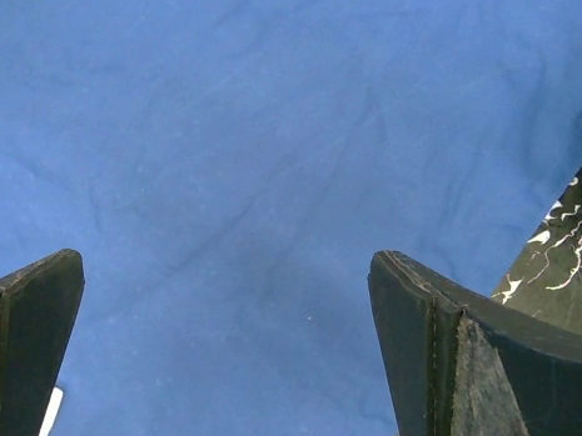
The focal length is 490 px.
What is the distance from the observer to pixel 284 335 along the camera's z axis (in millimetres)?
286

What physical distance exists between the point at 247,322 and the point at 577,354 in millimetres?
229

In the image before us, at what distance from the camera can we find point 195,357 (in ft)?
0.928

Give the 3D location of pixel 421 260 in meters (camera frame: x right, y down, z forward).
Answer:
(0.075, 0.024, 0.293)

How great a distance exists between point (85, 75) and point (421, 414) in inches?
10.93

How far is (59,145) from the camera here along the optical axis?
0.292 meters

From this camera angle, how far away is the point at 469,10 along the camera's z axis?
0.308 m

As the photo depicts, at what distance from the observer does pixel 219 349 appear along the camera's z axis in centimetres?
28.4

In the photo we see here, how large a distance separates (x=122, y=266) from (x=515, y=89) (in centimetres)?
25.9

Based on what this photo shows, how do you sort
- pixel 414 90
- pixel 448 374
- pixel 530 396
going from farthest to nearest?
pixel 414 90 > pixel 448 374 > pixel 530 396

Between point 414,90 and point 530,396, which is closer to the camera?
point 530,396

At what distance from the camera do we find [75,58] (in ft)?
0.978

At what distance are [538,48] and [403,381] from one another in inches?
10.39

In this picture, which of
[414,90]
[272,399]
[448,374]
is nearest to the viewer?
[448,374]

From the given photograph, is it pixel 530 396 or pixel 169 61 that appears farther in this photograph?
pixel 169 61

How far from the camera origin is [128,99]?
29.6cm

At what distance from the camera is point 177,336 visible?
284mm

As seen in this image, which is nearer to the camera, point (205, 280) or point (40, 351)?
point (40, 351)

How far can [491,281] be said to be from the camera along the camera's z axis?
0.292 m

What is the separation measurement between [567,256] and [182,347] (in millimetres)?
233

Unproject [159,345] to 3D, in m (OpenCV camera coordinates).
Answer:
(-0.077, 0.074, 0.283)

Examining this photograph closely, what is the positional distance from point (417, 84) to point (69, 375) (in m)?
0.270

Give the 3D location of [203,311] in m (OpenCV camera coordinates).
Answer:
(-0.051, 0.055, 0.286)
